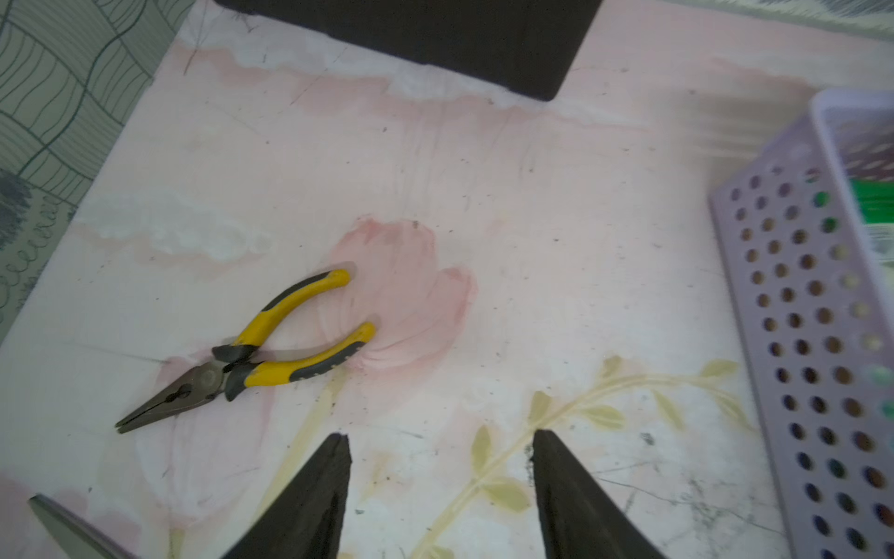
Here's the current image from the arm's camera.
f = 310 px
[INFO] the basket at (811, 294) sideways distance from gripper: right by 8 in
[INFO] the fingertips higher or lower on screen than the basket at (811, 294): lower
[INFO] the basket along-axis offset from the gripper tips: 4 in
